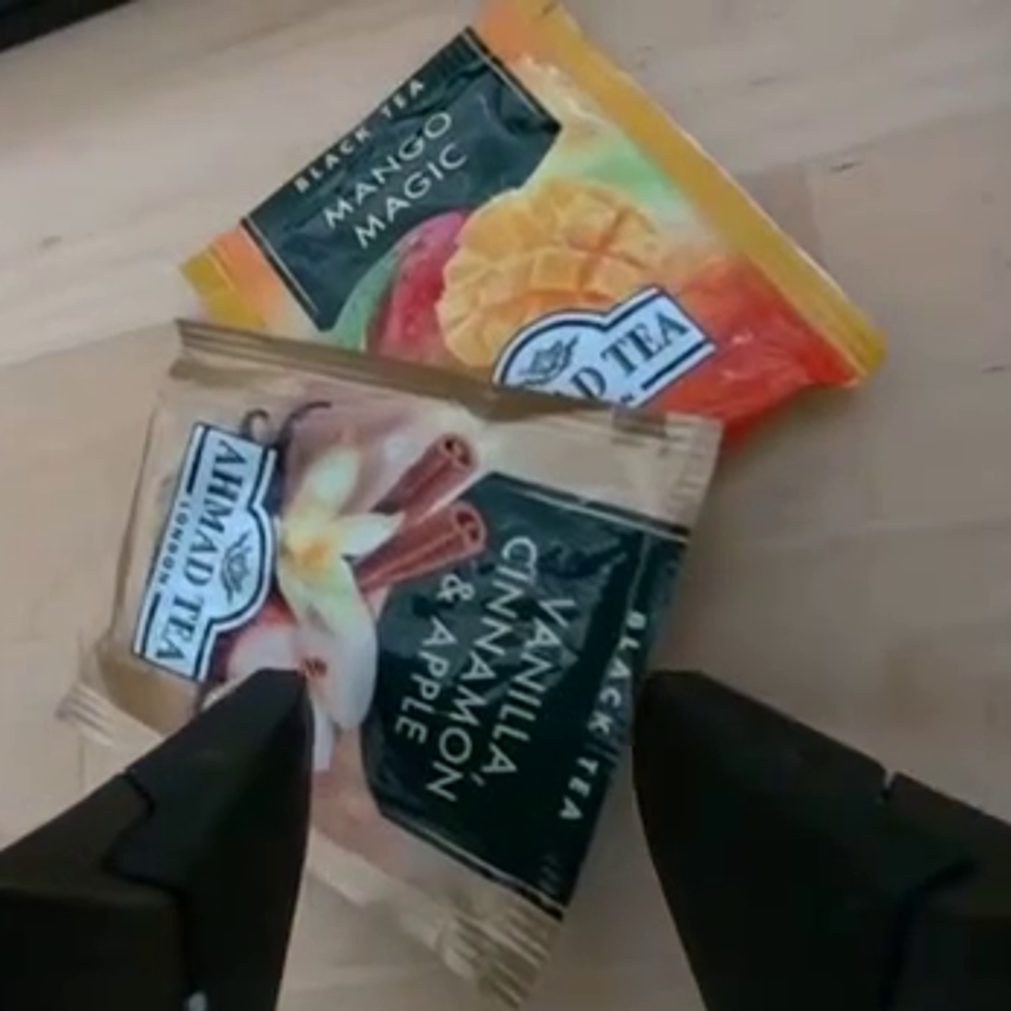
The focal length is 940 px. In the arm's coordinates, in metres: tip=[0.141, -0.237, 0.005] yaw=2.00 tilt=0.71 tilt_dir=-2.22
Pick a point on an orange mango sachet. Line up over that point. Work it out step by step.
Orange mango sachet: at (566, 217)
Spot straight below the gripper: (470, 691)
Error right in the picture ≈ 0.015 m
Error up in the picture ≈ 0.057 m
Picture right, in the arm's axes = (cos(yaw), sin(yaw)) = (cos(2.00), sin(2.00)) = (-0.416, 0.909)
Picture up, in the arm's axes = (-sin(yaw), cos(yaw)) = (-0.909, -0.416)
Move = error right × picture right + error up × picture up = 0.015 × (-0.416, 0.909) + 0.057 × (-0.909, -0.416) = (-0.058, -0.010) m
New position = tip + move = (0.141, -0.237) + (-0.058, -0.010) = (0.083, -0.247) m
Length of the move = √((-0.058)² + (-0.010)²) = 0.059 m
Lined up already (within 0.02 m)? 0.059 ≥ 0.02, so no
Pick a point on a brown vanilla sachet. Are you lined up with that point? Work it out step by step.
Brown vanilla sachet: at (406, 630)
Spot straight below the gripper: (470, 691)
Error right in the picture ≈ -0.004 m
Error up in the picture ≈ 0.006 m
Picture right, in the arm's axes = (cos(yaw), sin(yaw)) = (cos(2.00), sin(2.00)) = (-0.416, 0.909)
Picture up, in the arm's axes = (-sin(yaw), cos(yaw)) = (-0.909, -0.416)
Move = error right × picture right + error up × picture up = -0.004 × (-0.416, 0.909) + 0.006 × (-0.909, -0.416) = (-0.004, -0.006) m
New position = tip + move = (0.141, -0.237) + (-0.004, -0.006) = (0.137, -0.243) m
Length of the move = √((-0.004)² + (-0.006)²) = 0.007 m
Lined up (within 0.02 m)? 0.007 < 0.02, so yes
